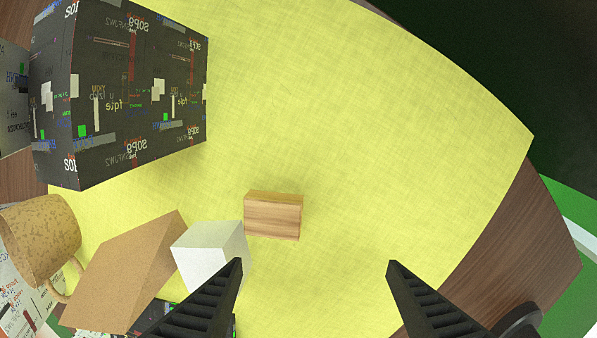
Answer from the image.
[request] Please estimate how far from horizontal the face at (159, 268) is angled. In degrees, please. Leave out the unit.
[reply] 90
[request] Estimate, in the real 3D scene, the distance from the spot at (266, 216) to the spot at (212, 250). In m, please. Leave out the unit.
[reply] 0.042
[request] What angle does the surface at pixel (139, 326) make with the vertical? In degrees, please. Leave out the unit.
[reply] 59
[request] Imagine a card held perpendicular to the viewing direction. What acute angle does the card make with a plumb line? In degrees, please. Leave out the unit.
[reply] 74
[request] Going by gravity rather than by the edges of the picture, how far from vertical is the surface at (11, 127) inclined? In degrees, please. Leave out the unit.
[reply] 39
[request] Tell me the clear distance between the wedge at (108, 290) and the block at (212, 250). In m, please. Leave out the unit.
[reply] 0.005
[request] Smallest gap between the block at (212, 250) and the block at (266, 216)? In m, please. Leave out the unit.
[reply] 0.006
